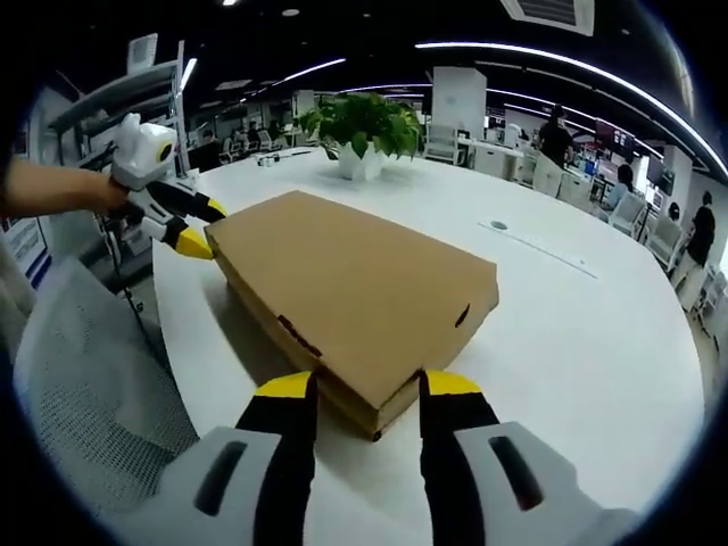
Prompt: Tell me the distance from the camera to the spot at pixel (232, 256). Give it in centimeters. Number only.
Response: 18.1

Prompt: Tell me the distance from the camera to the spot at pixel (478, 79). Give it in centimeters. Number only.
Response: 377.7

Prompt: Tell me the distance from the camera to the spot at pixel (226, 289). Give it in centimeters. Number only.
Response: 30.0

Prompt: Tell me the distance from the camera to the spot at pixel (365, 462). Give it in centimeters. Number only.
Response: 13.6

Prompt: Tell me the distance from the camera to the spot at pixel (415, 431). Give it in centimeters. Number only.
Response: 15.6

